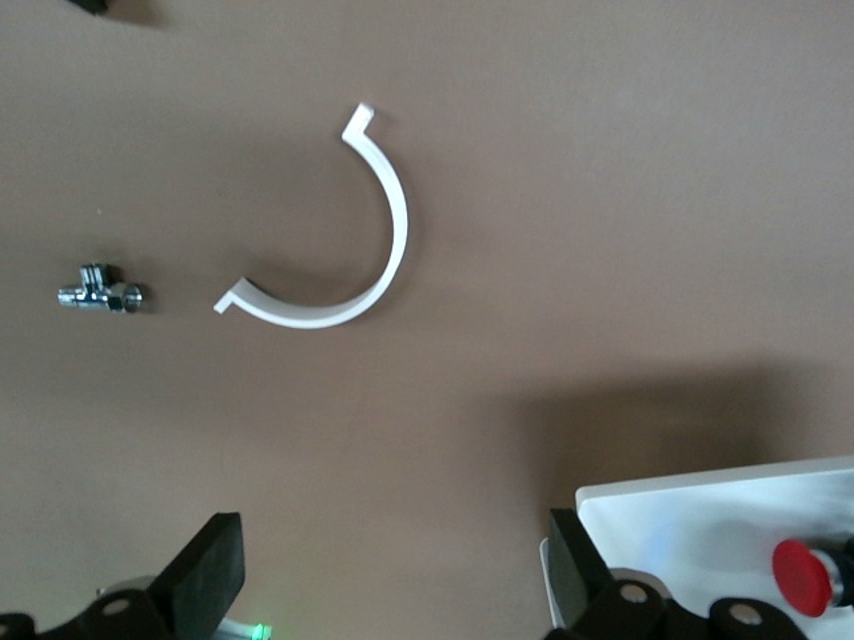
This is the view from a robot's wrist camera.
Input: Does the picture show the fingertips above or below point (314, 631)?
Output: Above.
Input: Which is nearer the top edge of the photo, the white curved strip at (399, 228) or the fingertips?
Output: The white curved strip at (399, 228).
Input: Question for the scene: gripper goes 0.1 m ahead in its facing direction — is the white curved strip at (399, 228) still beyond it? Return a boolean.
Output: True
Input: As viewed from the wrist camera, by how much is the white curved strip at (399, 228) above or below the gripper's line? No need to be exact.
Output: Up: 0.11 m.
